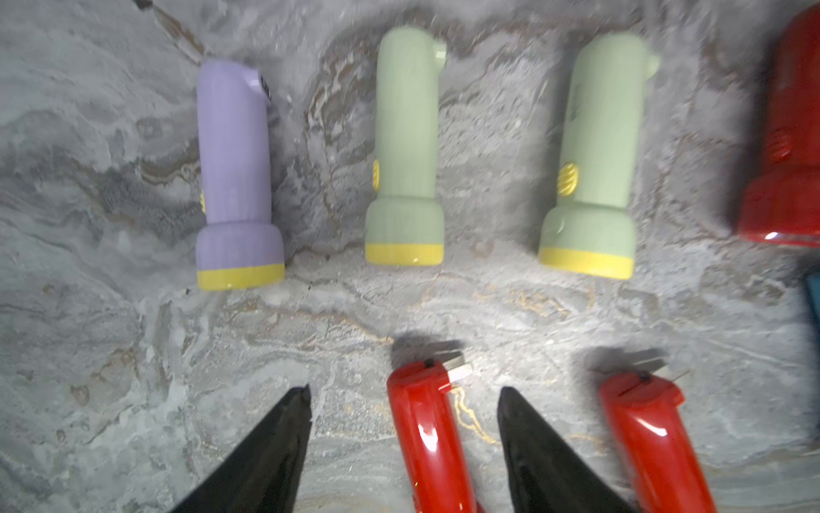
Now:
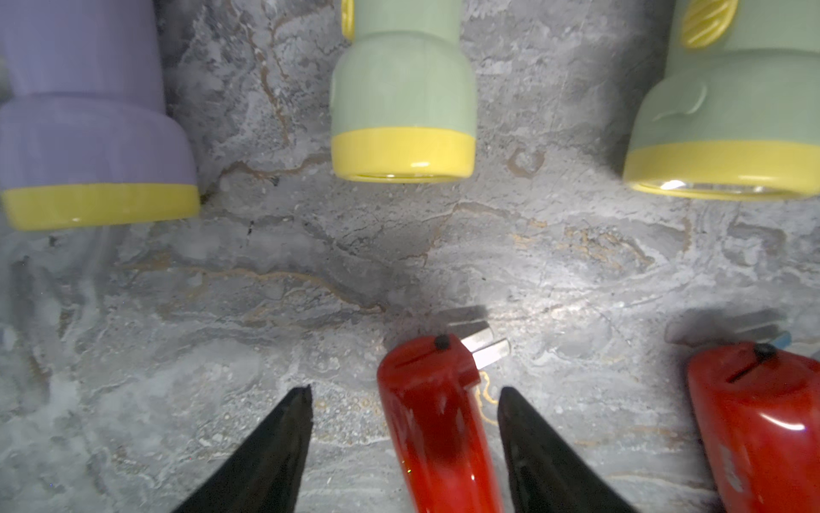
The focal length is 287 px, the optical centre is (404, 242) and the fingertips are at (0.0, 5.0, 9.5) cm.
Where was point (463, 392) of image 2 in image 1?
[444, 402]
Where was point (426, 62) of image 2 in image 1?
[415, 210]
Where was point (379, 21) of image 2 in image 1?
[391, 188]
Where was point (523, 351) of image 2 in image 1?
[486, 373]
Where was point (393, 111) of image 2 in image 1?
[398, 236]
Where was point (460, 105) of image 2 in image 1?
[434, 230]
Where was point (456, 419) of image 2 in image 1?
[440, 422]
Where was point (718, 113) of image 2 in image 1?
[571, 235]
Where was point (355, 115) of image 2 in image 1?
[378, 236]
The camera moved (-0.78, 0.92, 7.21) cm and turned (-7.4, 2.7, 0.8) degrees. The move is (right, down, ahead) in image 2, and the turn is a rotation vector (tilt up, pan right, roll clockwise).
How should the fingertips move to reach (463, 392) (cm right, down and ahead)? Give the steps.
Match in image 1: (444, 402)
Lens distortion: small, but non-square pixels can throw off triangulation
Depth ~ 10.0 cm
Right of the camera ~ 2.1 cm
Down from the camera ~ 4.9 cm
Offset = (right, down, depth) - fingertips = (2.1, 4.9, 10.0) - (0.0, 5.0, 9.5) = (2.1, -0.1, 0.5) cm
Between the fingers? maybe
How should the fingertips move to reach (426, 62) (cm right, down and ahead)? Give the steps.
Match in image 1: (415, 210)
Lens distortion: small
Without the rotation = (415, 210) rotated by (7.4, -2.7, -0.8) degrees = (401, 172)
Disparity in y = 172 - 62 = 110 px
Pixels from centre = 172 - 242 = -70 px
Depth = (focal length * move down - pixels from centre * move ahead) / disparity = (287 * 0.92 - (-70) * 7.21) / 110 = (264.04 - (-504.7)) / 110 = 768.74 / 110 = 7.0 cm
Right of the camera ~ 0.5 cm
Down from the camera ~ -4.1 cm
Offset = (right, down, depth) - fingertips = (0.5, -4.1, 7.0) - (0.0, 5.0, 9.5) = (0.5, -9.1, -2.5) cm
Between the fingers? no
